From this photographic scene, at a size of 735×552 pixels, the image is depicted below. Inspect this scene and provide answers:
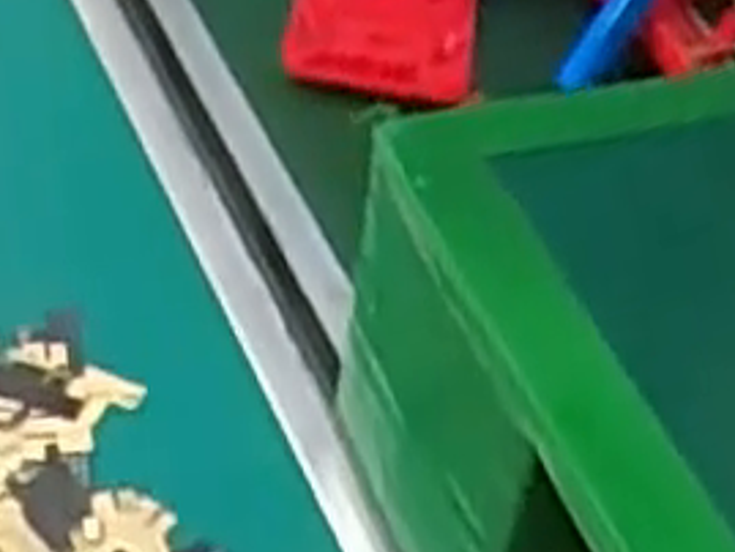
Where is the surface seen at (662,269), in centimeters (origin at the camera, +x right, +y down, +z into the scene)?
(6.5, -0.2, 41.2)

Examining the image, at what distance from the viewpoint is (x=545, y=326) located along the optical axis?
39.4 cm

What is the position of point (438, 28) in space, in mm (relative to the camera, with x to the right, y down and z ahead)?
(24, -83, 628)

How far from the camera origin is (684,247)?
1.361 feet

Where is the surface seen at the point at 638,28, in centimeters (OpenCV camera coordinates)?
(9.2, -8.4, 63.5)

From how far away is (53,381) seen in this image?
0.508 metres

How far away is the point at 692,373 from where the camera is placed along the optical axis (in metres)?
0.395

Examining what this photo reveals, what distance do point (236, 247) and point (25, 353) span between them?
3.32 inches

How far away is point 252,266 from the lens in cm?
56.3

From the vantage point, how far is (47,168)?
1073 mm

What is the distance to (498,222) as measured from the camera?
42.5 cm

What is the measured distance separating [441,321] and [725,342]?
0.075m

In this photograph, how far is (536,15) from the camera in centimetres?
65.2
